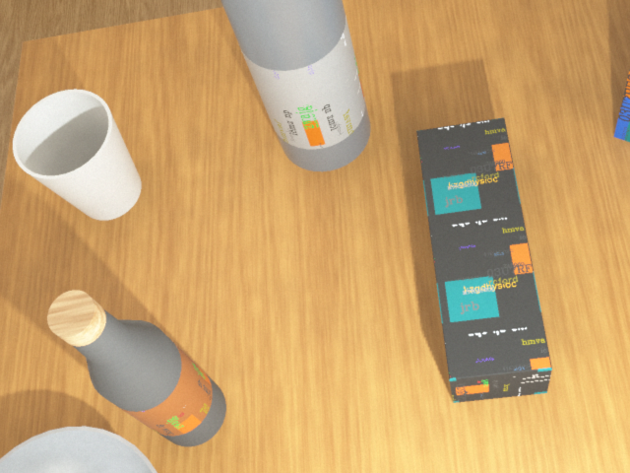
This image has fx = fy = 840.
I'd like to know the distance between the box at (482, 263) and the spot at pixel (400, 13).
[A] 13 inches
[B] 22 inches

[A]

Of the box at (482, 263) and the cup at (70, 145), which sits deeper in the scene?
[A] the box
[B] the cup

[B]

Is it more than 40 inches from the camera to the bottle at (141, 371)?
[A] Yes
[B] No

[B]

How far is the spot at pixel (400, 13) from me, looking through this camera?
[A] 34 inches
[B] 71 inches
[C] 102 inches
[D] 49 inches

[A]

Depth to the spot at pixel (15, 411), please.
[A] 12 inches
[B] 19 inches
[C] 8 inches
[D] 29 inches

[D]

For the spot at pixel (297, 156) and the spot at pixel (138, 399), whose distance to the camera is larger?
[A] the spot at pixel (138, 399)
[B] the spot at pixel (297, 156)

[B]

